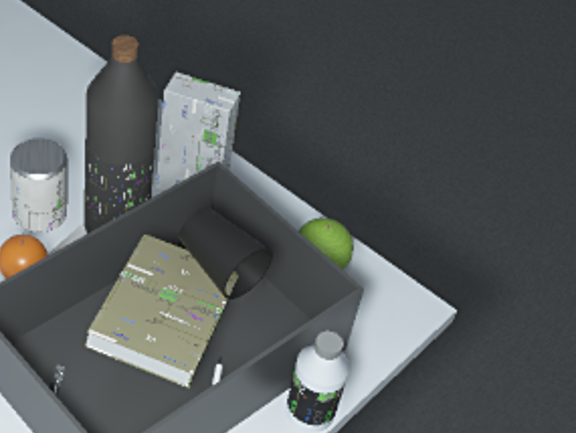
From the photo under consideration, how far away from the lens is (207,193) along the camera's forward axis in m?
1.52

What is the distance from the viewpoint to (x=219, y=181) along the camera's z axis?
1.51 metres

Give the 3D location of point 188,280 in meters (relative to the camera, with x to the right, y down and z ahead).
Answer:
(-0.117, 0.076, 1.389)

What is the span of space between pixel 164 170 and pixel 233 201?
13.2 centimetres

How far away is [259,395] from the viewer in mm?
1373

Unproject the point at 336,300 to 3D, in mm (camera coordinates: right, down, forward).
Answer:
(58, 102, 1437)

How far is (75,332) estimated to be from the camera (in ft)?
4.70

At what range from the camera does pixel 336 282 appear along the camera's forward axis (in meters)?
1.42

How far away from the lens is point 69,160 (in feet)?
5.35

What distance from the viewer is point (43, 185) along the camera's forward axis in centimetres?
146.5

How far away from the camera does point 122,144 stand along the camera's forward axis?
139.6 centimetres

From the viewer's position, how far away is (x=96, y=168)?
1439mm

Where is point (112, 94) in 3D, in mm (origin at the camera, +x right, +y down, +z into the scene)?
(-205, -143, 1356)
